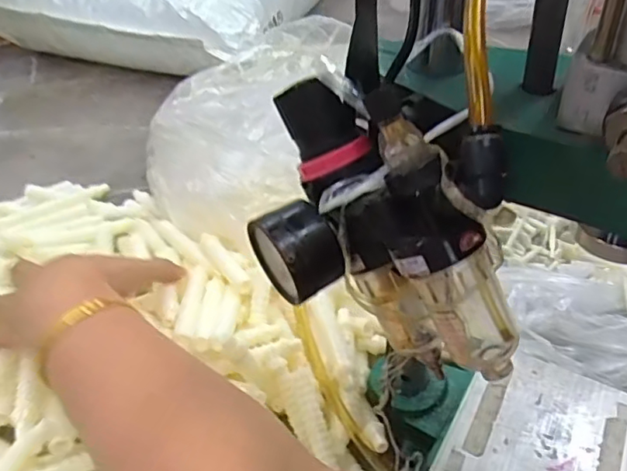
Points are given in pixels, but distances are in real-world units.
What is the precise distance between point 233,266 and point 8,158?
0.421 metres

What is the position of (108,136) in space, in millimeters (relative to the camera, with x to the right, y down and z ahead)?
(-260, -129, 804)

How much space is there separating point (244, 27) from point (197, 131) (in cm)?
39.8

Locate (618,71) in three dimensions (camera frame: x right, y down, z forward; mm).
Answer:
(108, -58, 184)

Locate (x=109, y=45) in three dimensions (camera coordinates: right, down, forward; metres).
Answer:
(-0.291, -0.280, 0.905)

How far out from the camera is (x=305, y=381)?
1.325ft

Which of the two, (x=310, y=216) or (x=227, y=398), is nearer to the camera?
(x=310, y=216)

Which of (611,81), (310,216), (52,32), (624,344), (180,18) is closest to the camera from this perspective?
(611,81)

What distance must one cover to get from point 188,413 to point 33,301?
0.533 ft

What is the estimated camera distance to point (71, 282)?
1.235ft

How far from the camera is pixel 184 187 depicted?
0.507m

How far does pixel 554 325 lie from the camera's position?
45.2 cm

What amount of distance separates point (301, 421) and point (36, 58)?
840 mm

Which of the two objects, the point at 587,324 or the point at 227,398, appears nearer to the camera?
the point at 227,398

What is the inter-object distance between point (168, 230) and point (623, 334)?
0.418m

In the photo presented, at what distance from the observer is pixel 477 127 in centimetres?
18.0

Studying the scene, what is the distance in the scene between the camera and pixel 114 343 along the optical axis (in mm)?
306

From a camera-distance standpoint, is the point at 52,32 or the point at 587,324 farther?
the point at 52,32

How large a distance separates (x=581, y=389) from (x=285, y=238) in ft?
0.915

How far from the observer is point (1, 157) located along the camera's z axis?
2.523 feet

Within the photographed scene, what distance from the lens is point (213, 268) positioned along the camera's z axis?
506mm

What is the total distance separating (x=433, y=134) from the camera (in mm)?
226

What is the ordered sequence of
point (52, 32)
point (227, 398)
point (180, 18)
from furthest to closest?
point (52, 32) → point (180, 18) → point (227, 398)
